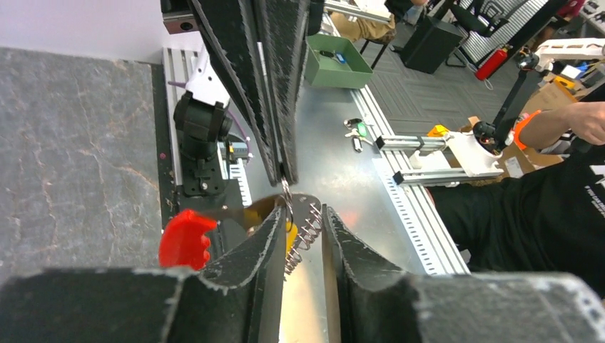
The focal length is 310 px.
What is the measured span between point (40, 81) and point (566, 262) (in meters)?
1.24

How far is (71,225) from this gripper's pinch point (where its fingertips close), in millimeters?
455

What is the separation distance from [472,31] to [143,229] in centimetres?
399.6

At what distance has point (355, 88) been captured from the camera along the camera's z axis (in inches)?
37.19

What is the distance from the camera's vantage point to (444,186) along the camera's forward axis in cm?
89.3

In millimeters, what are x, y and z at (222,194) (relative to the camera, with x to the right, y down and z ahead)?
(-157, 41, 567)

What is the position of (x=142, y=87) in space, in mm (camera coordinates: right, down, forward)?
(-345, -177, 640)

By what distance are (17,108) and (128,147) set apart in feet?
0.60

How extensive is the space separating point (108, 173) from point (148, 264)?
6.87 inches

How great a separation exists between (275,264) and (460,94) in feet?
11.93

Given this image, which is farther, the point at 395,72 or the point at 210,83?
the point at 395,72

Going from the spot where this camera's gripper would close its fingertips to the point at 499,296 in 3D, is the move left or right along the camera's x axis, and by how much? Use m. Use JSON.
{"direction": "right", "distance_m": 0.021}

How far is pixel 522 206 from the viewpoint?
2.856 feet

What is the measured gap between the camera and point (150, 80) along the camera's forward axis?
659mm

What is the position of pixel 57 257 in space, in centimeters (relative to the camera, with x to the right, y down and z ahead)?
(-34.1, 11.6, 41.5)

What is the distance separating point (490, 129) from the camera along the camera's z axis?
2.757 feet

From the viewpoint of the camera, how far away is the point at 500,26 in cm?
343.4

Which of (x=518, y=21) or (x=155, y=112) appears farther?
(x=518, y=21)

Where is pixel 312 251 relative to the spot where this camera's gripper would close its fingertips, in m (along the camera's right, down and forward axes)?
(0.012, 0.129, 0.423)

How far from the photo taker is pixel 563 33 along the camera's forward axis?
3825 millimetres

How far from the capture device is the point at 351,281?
0.07 meters

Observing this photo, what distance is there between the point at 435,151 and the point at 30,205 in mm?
925

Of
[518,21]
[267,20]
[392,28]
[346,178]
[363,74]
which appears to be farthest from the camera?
[518,21]

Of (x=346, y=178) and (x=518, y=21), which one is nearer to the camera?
(x=346, y=178)

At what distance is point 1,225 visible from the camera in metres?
0.41

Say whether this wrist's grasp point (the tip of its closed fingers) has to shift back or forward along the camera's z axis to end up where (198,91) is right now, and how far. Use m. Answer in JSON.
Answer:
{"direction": "forward", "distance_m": 0.314}

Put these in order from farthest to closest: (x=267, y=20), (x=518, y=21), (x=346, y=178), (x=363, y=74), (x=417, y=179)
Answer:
(x=518, y=21)
(x=363, y=74)
(x=417, y=179)
(x=346, y=178)
(x=267, y=20)
